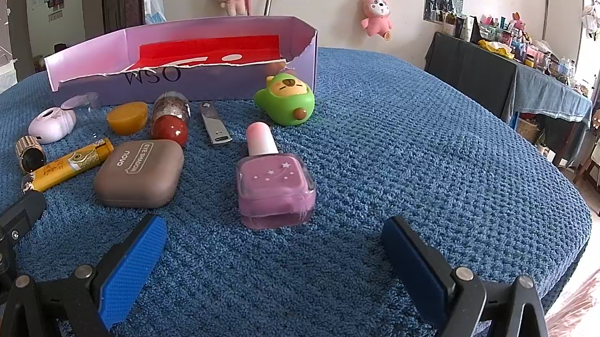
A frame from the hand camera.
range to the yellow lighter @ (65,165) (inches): 5.3
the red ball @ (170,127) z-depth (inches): 6.3
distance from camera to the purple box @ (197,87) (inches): 9.2
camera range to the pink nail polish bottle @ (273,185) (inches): 4.5
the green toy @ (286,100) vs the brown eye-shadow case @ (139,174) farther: green toy
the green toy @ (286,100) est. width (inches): 1.7
